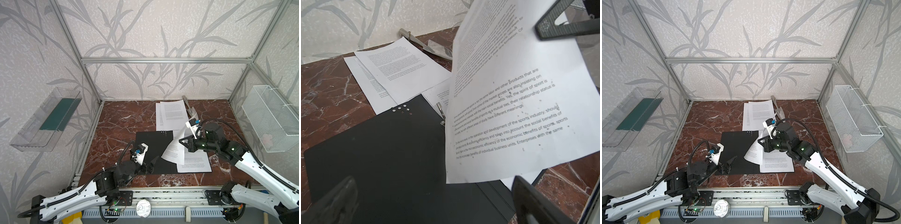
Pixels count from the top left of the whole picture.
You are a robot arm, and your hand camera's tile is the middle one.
<question>From the wrist camera's point of view, how high or low is the hanging sheet near (513, 102) relative to the gripper's aim? Answer in a sentence.</question>
<answer>Moving 0.6 centimeters up aligns it.</answer>
<question>In which direction and by how much should the end effector translate sideways to align with the hanging sheet near (513, 102)? Tell me briefly.</question>
<answer>Approximately 8.8 centimeters to the right.</answer>
